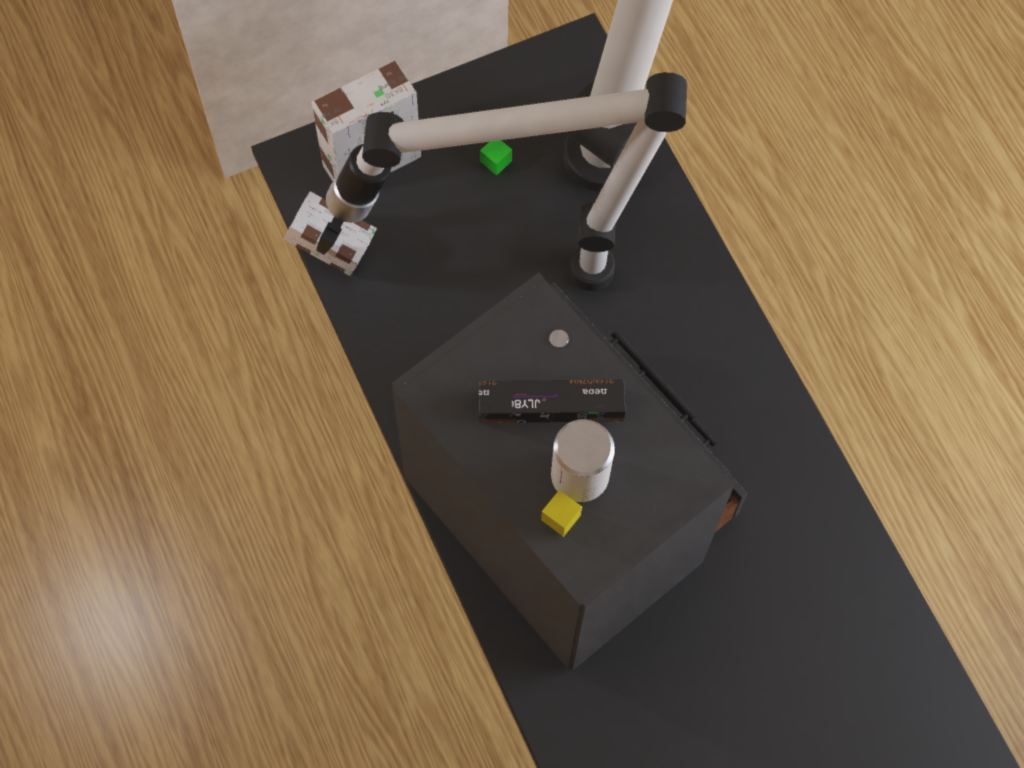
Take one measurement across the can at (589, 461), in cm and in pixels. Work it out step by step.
Physical span ≈ 7.2 cm
Endpoints: (553, 456), (611, 465)
Span in the image = √((611 - 553)² + (465 - 456)²) = 59 px
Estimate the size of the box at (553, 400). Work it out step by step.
Physical span ≈ 18.6 cm
Endpoints: (479, 402), (624, 400)
Span in the image = √((624 - 479)² + (402 - 400)²) = 145 px
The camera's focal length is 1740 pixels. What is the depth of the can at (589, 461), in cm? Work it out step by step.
Distance = focal length × physical span / span in the image = 1740 × 7.2 / 59 = 212.3 cm
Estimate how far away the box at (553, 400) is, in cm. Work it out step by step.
Distance = focal length × physical span / span in the image = 1740 × 18.6 / 145 = 223.2 cm
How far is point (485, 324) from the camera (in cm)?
230.3
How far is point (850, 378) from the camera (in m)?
3.423
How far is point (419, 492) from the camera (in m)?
2.579
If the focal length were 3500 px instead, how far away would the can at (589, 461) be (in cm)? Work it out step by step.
Distance = focal length × physical span / span in the image = 3500 × 7.2 / 59 = 427.1 cm
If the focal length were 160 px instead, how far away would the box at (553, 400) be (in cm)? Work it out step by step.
Distance = focal length × physical span / span in the image = 160 × 18.6 / 145 = 20.5 cm
